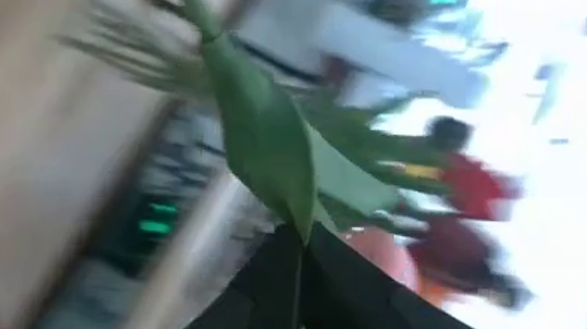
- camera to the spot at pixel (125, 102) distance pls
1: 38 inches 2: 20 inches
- 2
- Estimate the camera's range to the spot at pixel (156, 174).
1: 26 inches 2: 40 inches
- 1
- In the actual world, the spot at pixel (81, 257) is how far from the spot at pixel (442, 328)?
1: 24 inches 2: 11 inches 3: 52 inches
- 1
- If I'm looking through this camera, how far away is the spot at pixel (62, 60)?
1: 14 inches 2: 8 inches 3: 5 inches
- 1
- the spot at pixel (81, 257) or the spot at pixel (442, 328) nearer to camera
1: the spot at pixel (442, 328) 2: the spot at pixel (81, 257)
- 1
